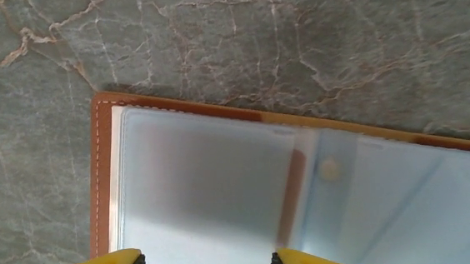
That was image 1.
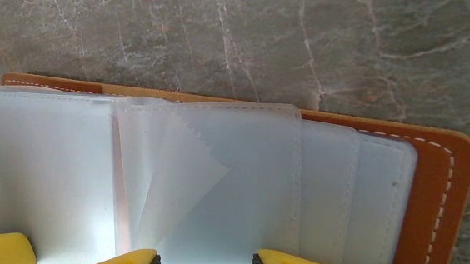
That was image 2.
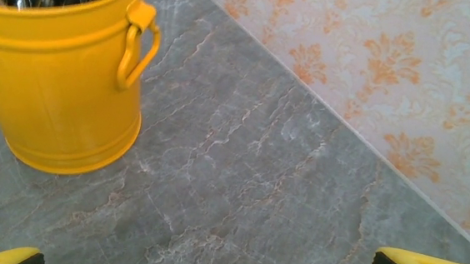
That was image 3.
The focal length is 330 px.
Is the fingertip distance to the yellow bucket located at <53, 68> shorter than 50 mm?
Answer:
No
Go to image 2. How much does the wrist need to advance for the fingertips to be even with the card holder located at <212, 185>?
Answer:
6 mm
